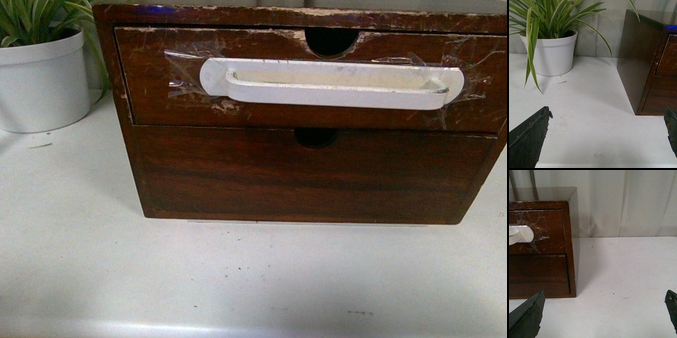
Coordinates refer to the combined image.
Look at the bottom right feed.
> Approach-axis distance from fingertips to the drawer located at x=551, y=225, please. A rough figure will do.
Approx. 17 centimetres.
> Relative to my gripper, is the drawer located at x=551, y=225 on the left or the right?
Left.
